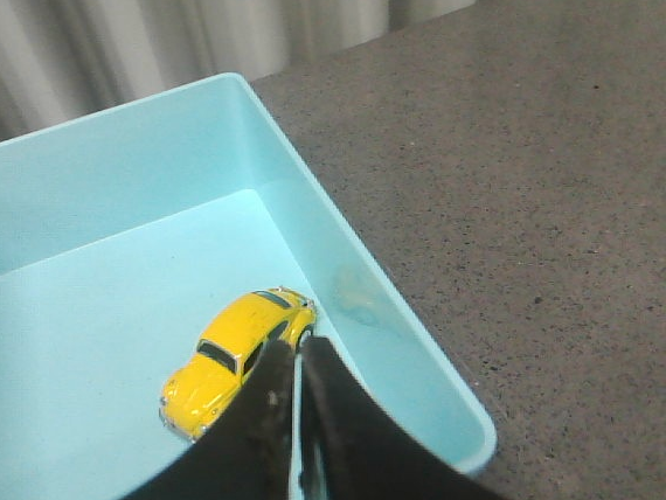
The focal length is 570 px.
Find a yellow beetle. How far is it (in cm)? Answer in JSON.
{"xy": [262, 317], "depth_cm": 32.4}
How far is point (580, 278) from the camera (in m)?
0.373
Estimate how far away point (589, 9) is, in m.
0.629
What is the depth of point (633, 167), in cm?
44.4
